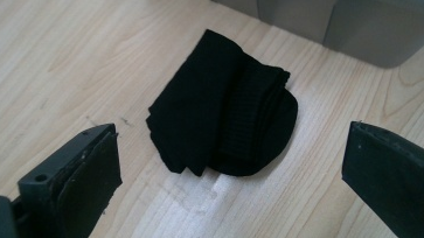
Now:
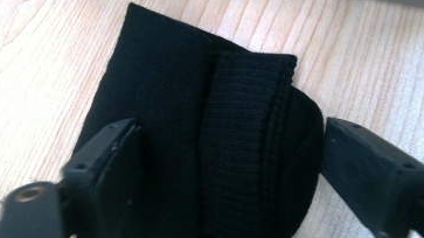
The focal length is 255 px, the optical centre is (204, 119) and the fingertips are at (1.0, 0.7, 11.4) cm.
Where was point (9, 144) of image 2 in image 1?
[112, 95]
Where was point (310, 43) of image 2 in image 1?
[302, 70]
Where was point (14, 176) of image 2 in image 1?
[109, 114]
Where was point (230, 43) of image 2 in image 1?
[256, 61]
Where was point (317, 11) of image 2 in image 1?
[310, 54]
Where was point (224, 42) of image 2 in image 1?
[253, 59]
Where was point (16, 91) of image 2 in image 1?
[123, 66]
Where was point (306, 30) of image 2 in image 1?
[301, 63]
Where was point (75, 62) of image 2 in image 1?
[163, 56]
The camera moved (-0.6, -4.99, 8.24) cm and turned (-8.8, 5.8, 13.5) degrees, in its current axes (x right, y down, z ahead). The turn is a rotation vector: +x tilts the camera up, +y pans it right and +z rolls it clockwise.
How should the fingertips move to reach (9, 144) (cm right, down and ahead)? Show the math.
In image 1: (112, 95)
Lens distortion: small
Without the rotation = (112, 95) rotated by (8.8, -5.8, -13.5) degrees = (71, 80)
Disparity in y = 80 - 144 = -64 px
Pixels from centre = 80 - 119 = -39 px
Depth = (focal length * move down - pixels from centre * move ahead) / disparity = (255 * (-4.99) - (-39) * 8.24) / (-64) = (-1272.45 - (-321.36)) / (-64) = -951.09 / (-64) = 14.9 cm
Right of the camera ≈ -11.6 cm
Down from the camera ≈ 1.5 cm
Offset = (right, down, depth) - fingertips = (-11.6, 1.5, 14.9) - (1.0, 0.7, 11.4) = (-12.6, 0.8, 3.5) cm
If I closed now, would that point be between the fingertips? no
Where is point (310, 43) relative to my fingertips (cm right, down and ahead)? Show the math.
In image 1: (302, 70)
Lens distortion: small
Without the rotation = (302, 70) rotated by (8.8, -5.8, -13.5) degrees = (259, 11)
Disparity in x = 259 - 310 = -51 px
Pixels from centre = 259 - 204 = 55 px
Depth = (focal length * move right - pixels from centre * move ahead) / disparity = (255 * (-0.6) - 55 * 8.24) / (-51) = (-153 - 453.2) / (-51) = -606.2 / (-51) = 11.9 cm
Right of the camera = (x - centre x) * depth / focal length = (310 - 204) * 11.9 / 255 = 4.9 cm
Down from the camera = (y - centre y) * depth / focal length = (43 - 119) * 11.9 / 255 = -3.5 cm
Offset = (right, down, depth) - fingertips = (4.9, -3.5, 11.9) - (1.0, 0.7, 11.4) = (3.9, -4.2, 0.5) cm
If I closed now, would that point be between the fingertips? no
